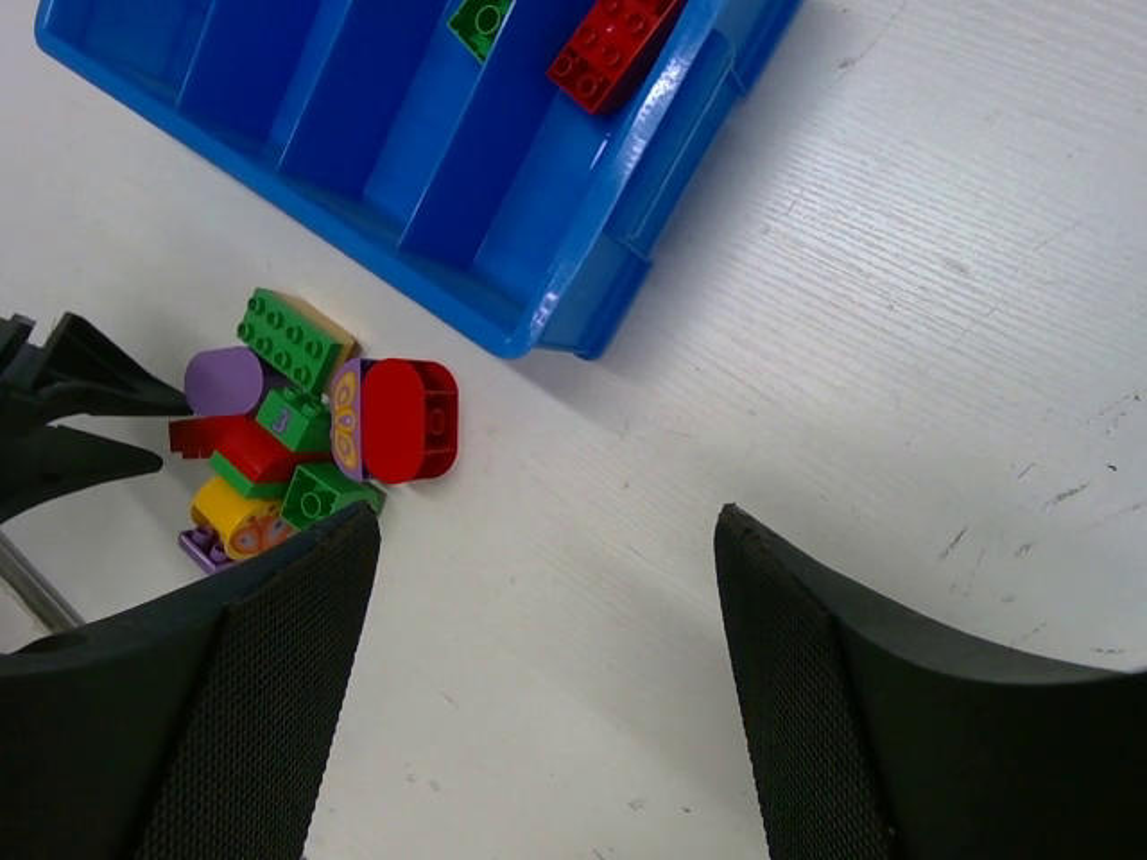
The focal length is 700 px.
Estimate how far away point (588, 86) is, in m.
0.310
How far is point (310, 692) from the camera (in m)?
0.113
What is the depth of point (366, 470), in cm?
36.4
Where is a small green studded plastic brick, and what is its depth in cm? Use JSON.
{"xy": [284, 339], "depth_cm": 38.1}
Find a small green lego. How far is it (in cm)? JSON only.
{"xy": [319, 491], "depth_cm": 36.7}
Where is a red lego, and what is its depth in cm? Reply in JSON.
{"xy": [619, 40], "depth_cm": 30.3}
